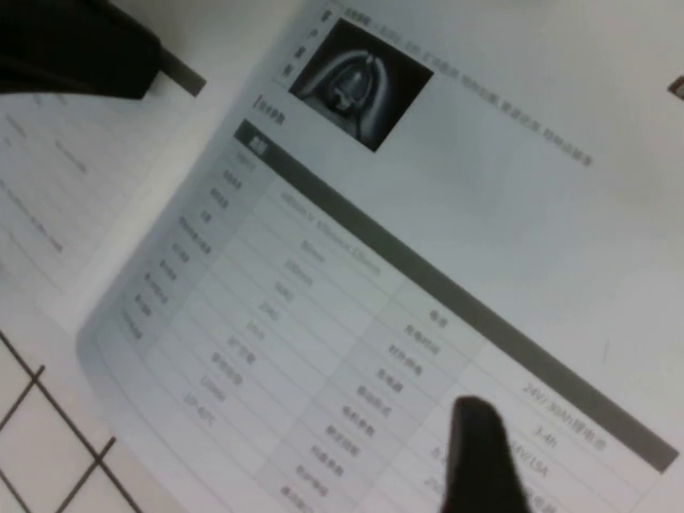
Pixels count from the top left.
1. How far back from the lens is the spot at pixel (164,457)? No need to be exact.
Approximately 0.25 meters.
2. what depth is the spot at pixel (71,254) at
No need to be exact.
Approximately 0.27 meters.
3. how far away is the spot at pixel (434,387) from the camera in this shot
No need to be exact.
Approximately 0.21 meters.
4. How far off is the spot at pixel (434,387) from the spot at pixel (127,227)? No need to be exact.
Approximately 0.14 meters.
5. Tell me the distance from the camera to the spot at pixel (60,364). No need to be exact.
Approximately 0.27 meters.
6. What is the distance between the camera and the spot at pixel (642,291)? No need to be exact.
Approximately 0.19 meters.
7. Distance of the spot at pixel (127,227) from the lens? No need to be exact.
Approximately 0.26 meters.
8. How far into the scene is the spot at pixel (185,98), counting from the camera? No need to be exact.
Approximately 0.26 meters.
